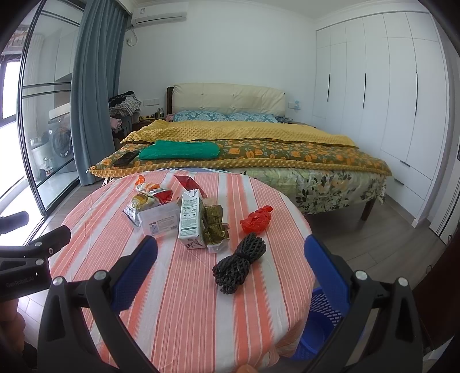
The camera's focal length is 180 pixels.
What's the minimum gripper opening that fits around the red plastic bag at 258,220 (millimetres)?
47 mm.
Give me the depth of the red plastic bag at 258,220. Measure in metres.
0.369 m.
